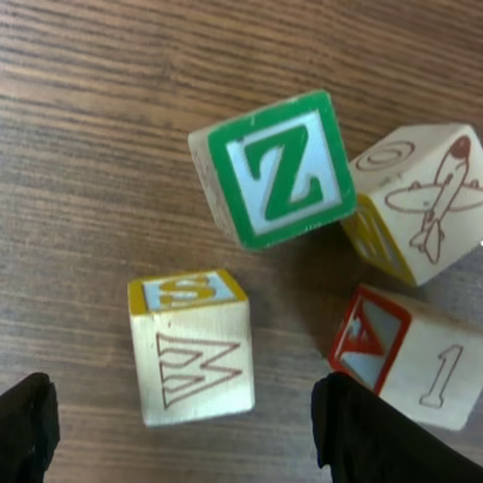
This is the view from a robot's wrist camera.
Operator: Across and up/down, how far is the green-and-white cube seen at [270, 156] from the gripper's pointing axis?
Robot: 1.9 cm right, 4.6 cm up.
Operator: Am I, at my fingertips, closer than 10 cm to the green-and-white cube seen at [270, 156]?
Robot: Yep.
